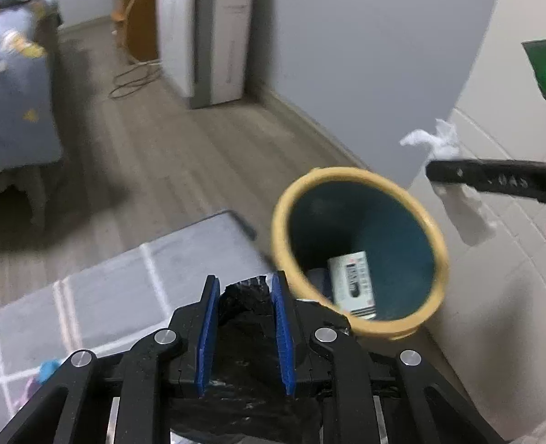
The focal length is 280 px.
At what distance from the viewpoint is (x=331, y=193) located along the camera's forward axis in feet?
1.434

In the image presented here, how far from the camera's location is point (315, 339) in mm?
76

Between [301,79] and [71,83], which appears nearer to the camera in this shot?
[301,79]

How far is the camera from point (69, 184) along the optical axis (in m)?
0.650

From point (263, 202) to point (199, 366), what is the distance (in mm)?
658

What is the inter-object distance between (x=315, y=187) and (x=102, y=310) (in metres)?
0.332

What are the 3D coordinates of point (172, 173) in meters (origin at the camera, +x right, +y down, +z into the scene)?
(-0.278, -0.136, 0.736)

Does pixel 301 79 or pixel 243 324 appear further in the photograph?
pixel 301 79

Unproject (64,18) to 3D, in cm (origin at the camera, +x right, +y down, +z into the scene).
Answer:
(-204.5, -204.6, 164.4)

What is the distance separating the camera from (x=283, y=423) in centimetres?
11.5

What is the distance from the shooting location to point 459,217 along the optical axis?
207 mm

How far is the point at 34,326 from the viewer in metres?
0.230

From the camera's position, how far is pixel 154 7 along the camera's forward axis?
3.272 ft

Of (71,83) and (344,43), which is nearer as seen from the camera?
(344,43)

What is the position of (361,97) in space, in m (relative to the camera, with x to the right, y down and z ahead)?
(0.241, -0.325, 0.665)

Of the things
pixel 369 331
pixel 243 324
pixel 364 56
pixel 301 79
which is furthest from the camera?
pixel 301 79

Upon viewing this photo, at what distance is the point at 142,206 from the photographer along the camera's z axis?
64.9cm

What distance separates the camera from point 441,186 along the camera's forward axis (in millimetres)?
204

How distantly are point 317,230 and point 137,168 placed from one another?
0.549 m

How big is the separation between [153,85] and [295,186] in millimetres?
1035

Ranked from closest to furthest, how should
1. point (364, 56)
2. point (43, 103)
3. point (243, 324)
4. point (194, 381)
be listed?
point (194, 381) → point (243, 324) → point (43, 103) → point (364, 56)

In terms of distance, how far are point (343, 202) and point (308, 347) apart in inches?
15.95

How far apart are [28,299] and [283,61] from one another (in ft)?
3.124
